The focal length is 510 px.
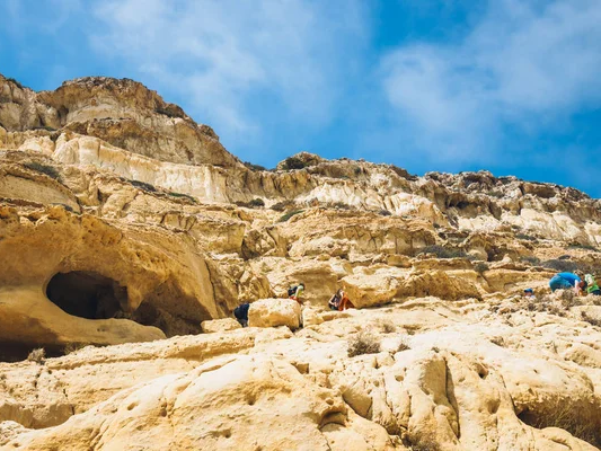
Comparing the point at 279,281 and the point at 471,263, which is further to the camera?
the point at 471,263

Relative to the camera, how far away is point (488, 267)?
2161 centimetres

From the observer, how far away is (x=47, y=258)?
29.0 ft

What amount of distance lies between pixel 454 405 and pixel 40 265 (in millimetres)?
7128

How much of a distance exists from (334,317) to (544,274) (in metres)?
14.6

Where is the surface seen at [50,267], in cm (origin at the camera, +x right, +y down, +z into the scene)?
(-438, 74, 887)

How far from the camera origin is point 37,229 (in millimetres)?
8579

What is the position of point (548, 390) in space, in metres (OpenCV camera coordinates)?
(2.65, 1.77, 5.44)

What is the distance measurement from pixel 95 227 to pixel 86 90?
47.3 meters

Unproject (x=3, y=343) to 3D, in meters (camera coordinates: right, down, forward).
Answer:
(-4.83, 1.92, 8.26)

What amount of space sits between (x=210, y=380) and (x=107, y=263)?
596cm

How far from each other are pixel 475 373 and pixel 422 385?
85cm

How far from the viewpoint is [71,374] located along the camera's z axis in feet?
21.9

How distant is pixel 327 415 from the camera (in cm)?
448

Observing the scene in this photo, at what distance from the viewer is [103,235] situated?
952cm

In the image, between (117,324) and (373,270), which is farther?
(373,270)

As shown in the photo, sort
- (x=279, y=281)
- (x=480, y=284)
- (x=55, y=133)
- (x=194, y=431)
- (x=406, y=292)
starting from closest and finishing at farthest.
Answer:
(x=194, y=431), (x=406, y=292), (x=279, y=281), (x=480, y=284), (x=55, y=133)

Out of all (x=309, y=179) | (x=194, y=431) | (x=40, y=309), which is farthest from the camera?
(x=309, y=179)

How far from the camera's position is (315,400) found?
14.7ft

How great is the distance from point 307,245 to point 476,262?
7826mm

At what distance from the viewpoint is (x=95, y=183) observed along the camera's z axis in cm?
2905

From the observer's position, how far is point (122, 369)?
6.88 meters

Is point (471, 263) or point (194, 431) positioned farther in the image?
point (471, 263)
